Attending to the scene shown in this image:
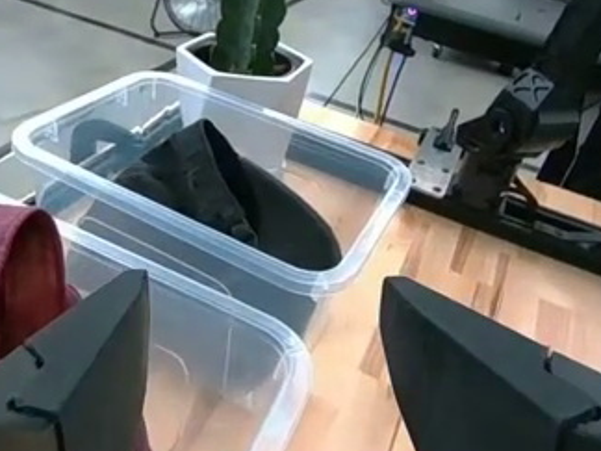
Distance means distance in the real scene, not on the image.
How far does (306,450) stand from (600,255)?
42.4 cm

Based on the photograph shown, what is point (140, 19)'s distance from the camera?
359.2cm

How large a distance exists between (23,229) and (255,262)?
129mm

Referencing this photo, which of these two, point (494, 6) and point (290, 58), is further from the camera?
point (494, 6)

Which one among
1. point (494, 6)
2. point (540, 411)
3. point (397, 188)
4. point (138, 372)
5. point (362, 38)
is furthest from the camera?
point (362, 38)

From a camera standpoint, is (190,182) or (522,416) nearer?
(522,416)

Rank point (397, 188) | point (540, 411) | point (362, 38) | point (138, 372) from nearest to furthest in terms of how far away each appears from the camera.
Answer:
point (540, 411) → point (138, 372) → point (397, 188) → point (362, 38)

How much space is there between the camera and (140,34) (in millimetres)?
3390

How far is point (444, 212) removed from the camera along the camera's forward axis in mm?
720

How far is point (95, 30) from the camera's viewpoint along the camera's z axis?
10.919 ft

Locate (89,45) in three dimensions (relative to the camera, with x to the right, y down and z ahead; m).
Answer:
(-1.159, -0.991, 3.141)

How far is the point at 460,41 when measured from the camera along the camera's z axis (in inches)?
38.66

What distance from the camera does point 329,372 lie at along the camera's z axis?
19.22 inches

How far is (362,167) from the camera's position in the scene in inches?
19.25

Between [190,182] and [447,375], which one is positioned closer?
[447,375]

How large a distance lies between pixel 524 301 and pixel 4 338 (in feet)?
1.61

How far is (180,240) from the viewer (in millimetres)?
357

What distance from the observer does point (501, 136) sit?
0.65 metres

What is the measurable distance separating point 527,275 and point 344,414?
0.30 m

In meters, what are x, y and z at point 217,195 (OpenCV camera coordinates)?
(-0.064, -0.023, 0.452)

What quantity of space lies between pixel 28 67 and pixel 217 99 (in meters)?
2.67

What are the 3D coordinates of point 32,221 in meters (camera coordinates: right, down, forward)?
(-0.143, -0.002, 0.304)

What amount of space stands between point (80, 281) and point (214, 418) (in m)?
0.16
